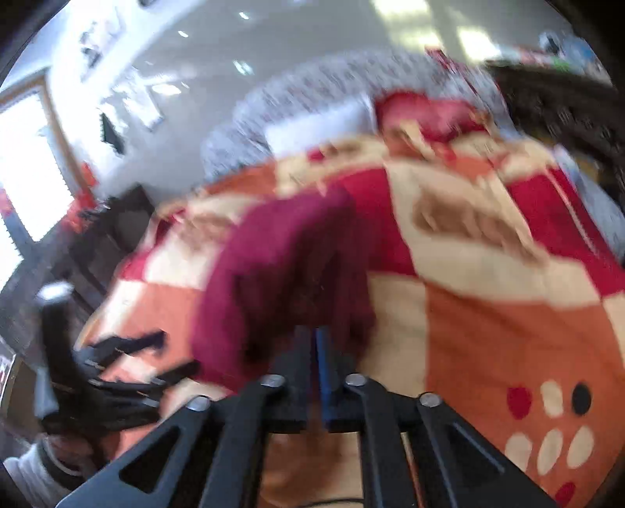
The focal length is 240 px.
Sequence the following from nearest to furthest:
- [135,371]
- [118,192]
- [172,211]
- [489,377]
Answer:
[489,377], [135,371], [172,211], [118,192]

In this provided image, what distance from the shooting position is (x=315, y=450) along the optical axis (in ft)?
0.500

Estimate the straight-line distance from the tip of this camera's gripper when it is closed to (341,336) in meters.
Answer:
0.052

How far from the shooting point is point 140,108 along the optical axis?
3.464 ft

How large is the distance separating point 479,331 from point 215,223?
1.565 feet

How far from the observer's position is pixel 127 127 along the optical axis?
116.4 centimetres

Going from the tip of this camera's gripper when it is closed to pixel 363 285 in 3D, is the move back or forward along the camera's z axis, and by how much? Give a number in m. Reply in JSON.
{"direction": "forward", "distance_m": 0.068}

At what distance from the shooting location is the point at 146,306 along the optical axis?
0.396 meters

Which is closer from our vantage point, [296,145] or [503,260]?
[503,260]

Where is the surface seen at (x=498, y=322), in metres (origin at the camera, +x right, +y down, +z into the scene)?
(0.172, 0.048, 0.163)

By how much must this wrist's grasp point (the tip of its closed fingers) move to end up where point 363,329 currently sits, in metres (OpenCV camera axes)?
(0.043, 0.012, 0.056)

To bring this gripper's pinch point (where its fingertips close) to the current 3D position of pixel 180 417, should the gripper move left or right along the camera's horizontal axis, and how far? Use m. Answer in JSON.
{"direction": "left", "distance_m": 0.039}

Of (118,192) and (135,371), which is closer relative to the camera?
(135,371)

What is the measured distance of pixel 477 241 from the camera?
25.2cm

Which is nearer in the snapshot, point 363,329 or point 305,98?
point 363,329

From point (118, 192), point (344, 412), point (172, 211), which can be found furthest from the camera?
point (118, 192)

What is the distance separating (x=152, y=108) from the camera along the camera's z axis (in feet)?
3.497

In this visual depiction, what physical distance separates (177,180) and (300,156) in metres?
1.362

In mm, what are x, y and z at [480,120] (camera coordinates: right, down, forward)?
(516, -446, 474)

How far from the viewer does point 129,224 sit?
69.22 inches

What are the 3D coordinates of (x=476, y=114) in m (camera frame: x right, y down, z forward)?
(0.517, -0.476, 0.485)

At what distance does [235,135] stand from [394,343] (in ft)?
3.397

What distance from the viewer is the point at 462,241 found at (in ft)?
0.748

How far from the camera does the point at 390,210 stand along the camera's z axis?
32.5cm

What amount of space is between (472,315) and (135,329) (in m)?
0.523

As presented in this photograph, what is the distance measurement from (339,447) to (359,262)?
15.8 centimetres

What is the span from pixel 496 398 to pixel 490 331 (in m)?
0.061
